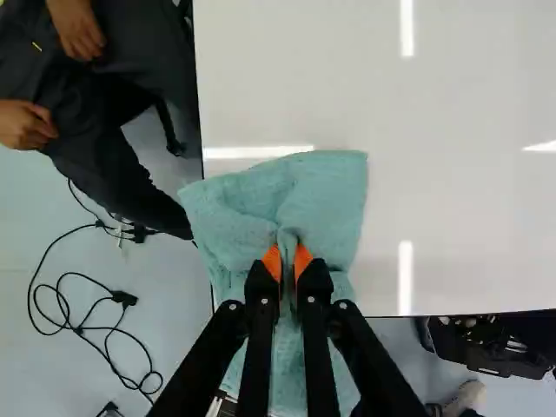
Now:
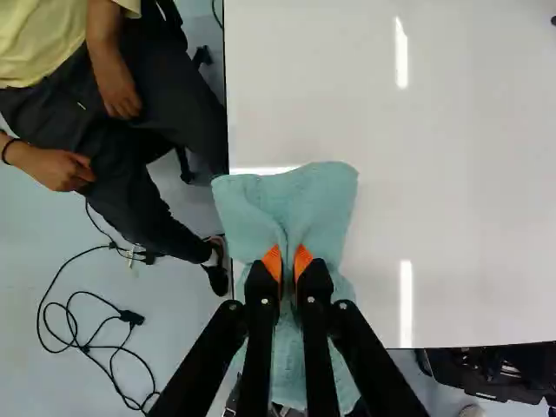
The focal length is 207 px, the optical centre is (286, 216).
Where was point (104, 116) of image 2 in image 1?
[62, 58]
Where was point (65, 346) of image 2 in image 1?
[58, 328]
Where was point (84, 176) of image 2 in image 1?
[44, 131]
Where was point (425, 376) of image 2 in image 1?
[426, 352]
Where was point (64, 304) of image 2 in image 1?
[54, 286]
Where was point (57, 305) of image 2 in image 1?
[47, 287]
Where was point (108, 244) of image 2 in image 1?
[94, 223]
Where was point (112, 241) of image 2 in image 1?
[98, 220]
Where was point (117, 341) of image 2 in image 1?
[111, 322]
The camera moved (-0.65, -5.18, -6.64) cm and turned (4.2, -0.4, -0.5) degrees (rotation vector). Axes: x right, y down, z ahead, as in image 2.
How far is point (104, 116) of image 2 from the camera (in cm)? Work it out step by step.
Match in image 1: (62, 58)
Lens distortion: too large to triangulate
Depth by eye ≈ 47.5 cm
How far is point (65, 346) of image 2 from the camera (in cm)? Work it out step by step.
Match in image 1: (58, 328)
Lens distortion: too large to triangulate
Depth by eye ≈ 117.2 cm
